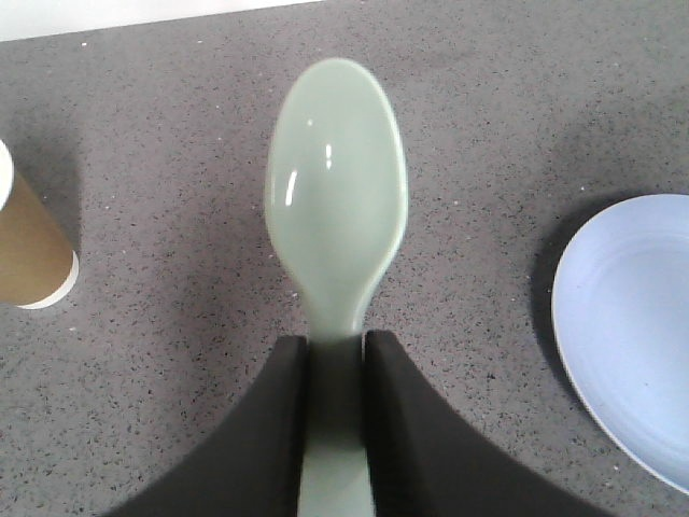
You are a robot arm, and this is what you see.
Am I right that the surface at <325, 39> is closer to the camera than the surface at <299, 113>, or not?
No
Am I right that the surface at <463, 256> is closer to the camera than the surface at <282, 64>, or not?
Yes
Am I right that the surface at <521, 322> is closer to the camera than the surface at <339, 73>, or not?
No
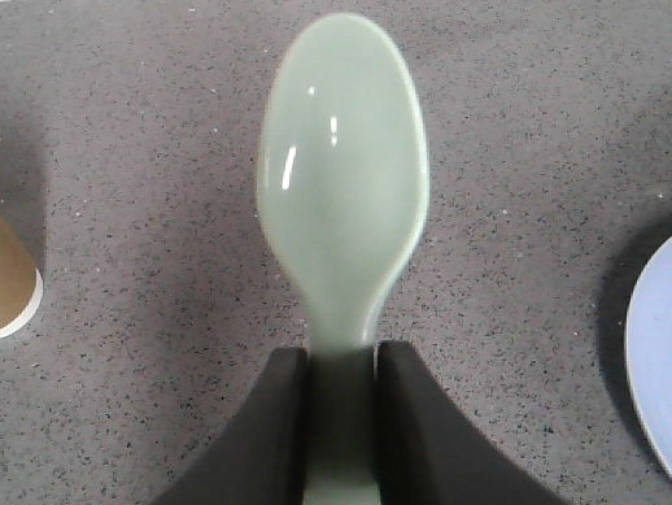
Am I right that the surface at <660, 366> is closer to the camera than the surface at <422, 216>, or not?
No
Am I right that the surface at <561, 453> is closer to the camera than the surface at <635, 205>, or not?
Yes
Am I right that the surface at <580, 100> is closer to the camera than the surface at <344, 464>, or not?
No
